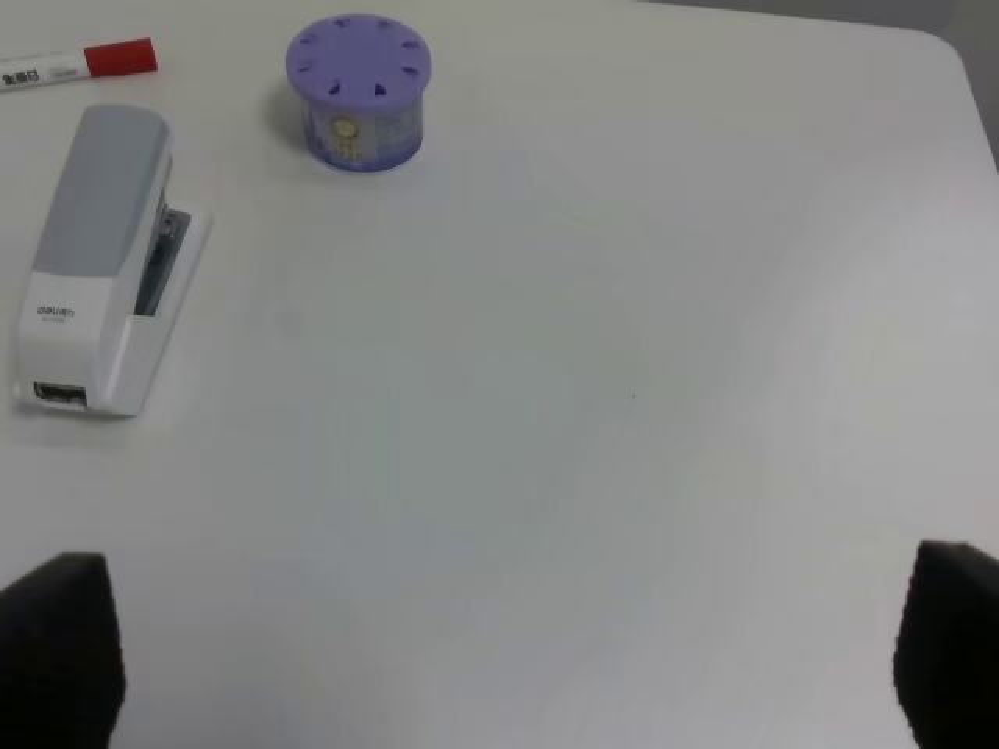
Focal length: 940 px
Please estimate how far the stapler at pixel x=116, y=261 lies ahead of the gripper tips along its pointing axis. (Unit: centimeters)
28.4 cm
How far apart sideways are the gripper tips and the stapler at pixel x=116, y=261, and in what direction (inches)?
Left: 6.3 in
